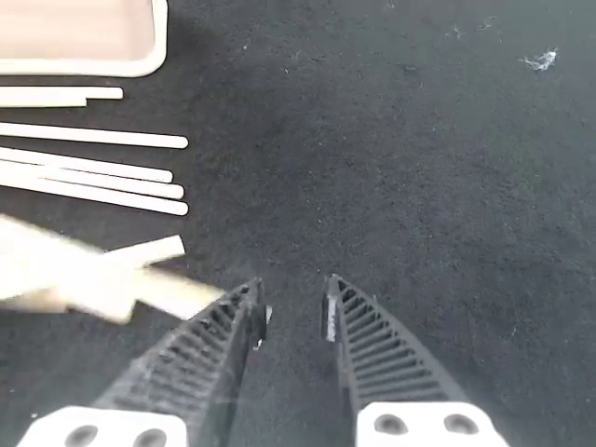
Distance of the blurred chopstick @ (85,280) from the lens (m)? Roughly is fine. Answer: 0.19 m
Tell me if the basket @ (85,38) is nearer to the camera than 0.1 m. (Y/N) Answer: N
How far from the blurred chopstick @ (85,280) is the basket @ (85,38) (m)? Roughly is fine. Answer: 0.12 m
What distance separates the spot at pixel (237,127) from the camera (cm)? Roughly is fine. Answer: 22 cm
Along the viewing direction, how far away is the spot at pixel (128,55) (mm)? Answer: 222 mm
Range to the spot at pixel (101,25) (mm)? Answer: 206 mm
